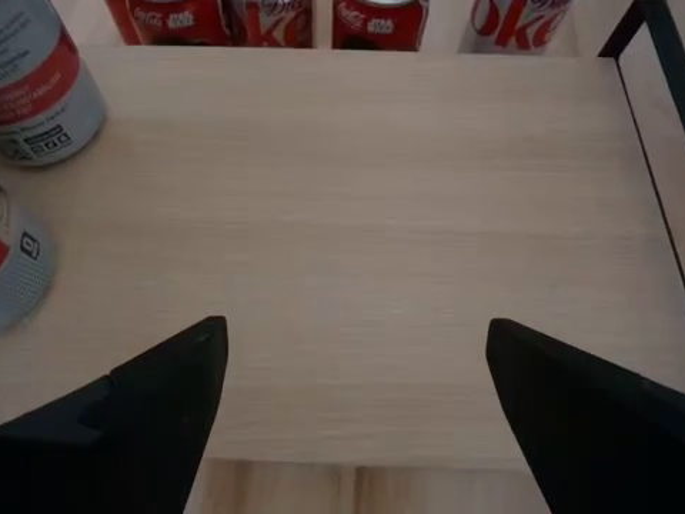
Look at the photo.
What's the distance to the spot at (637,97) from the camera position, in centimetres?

About 23.2 cm.

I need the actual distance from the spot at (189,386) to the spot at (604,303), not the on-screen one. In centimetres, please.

About 17.1 cm.

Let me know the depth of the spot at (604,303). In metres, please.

About 0.189 m.

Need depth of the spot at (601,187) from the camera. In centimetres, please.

About 21.0 cm.

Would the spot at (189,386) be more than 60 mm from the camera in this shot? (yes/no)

Yes.

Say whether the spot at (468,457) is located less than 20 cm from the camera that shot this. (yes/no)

Yes.

